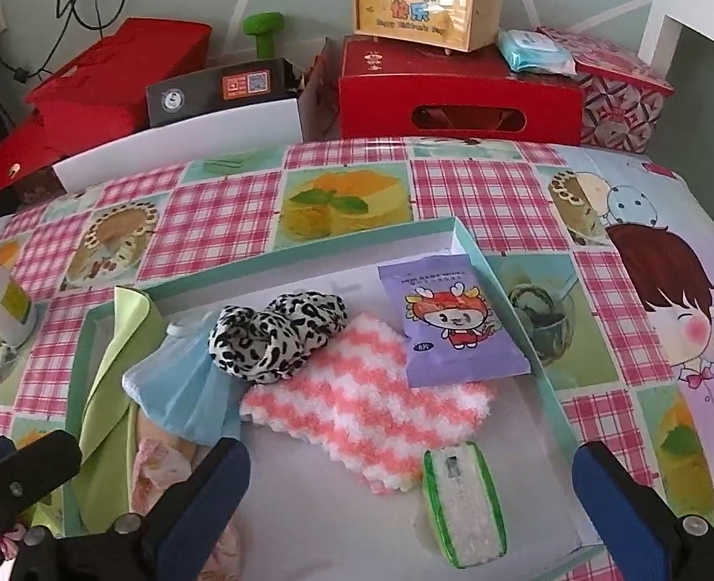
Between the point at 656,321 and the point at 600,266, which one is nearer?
the point at 656,321

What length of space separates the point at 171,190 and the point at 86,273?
0.12 metres

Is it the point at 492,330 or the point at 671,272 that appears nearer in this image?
the point at 492,330

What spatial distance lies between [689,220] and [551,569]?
14.41 inches

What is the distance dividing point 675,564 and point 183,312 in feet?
0.98

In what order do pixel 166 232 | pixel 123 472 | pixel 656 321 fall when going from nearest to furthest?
pixel 123 472 → pixel 656 321 → pixel 166 232

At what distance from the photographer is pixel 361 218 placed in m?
0.32

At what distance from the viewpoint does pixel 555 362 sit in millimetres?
222

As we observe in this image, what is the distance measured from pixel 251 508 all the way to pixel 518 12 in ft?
2.61

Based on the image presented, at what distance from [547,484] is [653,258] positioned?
8.92 inches

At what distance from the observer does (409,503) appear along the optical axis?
176 mm

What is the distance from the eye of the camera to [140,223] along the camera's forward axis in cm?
35.1

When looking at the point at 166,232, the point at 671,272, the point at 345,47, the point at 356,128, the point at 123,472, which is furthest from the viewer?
the point at 345,47

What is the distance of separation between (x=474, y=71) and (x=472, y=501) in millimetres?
497

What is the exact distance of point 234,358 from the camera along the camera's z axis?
17.6cm

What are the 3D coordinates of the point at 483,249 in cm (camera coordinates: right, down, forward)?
(9.6, -3.3, 28.6)

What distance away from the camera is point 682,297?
0.775ft

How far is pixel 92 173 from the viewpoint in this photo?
456mm

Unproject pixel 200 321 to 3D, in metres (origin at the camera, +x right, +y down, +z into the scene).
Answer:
(-0.100, 0.018, 0.233)

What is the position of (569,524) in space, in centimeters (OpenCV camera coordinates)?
(11.0, 12.3, 15.5)

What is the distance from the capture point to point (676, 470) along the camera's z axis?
0.518 feet

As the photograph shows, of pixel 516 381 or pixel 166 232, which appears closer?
pixel 516 381

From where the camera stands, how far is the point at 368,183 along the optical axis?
34.4cm
